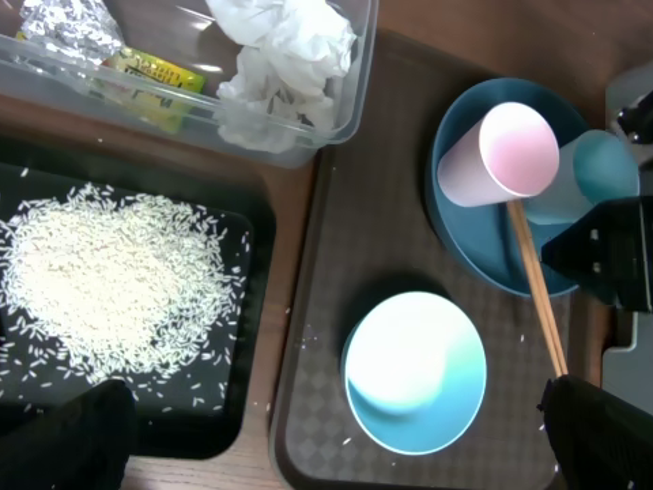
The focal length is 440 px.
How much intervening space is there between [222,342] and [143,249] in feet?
0.296

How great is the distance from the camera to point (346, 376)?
1.087 feet

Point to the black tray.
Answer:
[244, 339]

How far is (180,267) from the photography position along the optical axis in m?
0.335

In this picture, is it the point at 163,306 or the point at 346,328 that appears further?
the point at 346,328

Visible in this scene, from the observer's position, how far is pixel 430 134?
1.385ft

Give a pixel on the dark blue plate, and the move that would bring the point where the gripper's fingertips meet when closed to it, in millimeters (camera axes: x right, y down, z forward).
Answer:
(476, 244), offset (141, -35, 319)

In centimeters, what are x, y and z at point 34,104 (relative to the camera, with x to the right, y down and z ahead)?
(-21.4, -10.3, 32.6)

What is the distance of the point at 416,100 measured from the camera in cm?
42.4

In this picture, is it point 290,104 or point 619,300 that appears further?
point 290,104

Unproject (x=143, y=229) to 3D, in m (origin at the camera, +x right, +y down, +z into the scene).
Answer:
(-0.136, -0.012, 0.331)

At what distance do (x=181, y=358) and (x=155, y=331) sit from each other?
0.090ft

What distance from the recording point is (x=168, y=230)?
336mm

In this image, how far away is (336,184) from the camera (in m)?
0.384

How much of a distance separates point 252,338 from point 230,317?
0.023 m

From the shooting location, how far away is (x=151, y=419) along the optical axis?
0.315 m

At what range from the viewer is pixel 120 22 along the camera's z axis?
0.351 metres

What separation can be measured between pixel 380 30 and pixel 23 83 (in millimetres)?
298

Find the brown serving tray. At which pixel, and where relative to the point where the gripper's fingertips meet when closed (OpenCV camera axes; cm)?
(373, 162), offset (4.1, -10.8, 30.3)

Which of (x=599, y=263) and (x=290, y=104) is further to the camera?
(x=290, y=104)
